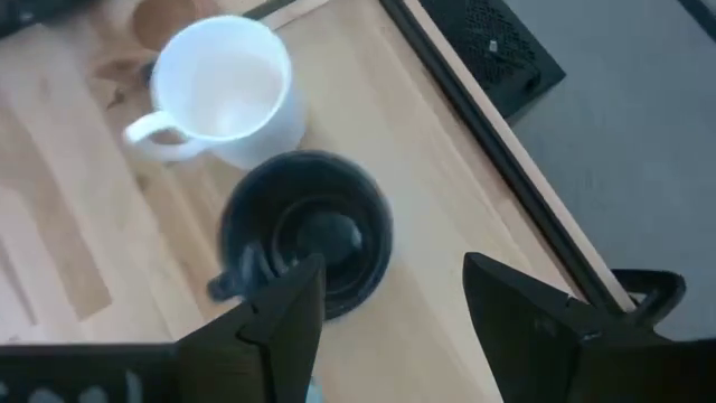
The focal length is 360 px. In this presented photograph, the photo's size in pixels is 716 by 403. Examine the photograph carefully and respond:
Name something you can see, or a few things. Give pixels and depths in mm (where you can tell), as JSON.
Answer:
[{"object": "white mug", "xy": [225, 90], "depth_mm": 232}, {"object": "black mug", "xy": [308, 236]}]

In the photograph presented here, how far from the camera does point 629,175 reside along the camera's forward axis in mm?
1328

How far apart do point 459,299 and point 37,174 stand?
543 mm

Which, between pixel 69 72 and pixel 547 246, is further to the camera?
pixel 69 72

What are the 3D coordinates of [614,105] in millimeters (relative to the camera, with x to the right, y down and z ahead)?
(976, -373, 1374)

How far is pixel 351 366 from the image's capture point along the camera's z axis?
28.4cm

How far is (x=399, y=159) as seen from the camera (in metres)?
0.31

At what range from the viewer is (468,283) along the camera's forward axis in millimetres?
104

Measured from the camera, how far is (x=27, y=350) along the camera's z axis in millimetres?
35

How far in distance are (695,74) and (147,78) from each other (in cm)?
184.8

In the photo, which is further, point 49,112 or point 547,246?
point 49,112

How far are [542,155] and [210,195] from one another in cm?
125.5

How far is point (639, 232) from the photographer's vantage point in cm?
129.2

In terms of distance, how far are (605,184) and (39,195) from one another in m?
1.58

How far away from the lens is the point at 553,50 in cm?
141.8

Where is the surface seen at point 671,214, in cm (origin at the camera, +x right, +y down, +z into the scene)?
(112.9, 3.8, 129.9)

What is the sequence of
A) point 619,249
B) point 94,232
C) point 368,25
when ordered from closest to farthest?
point 368,25, point 94,232, point 619,249

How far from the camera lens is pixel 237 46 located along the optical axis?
23.5 centimetres
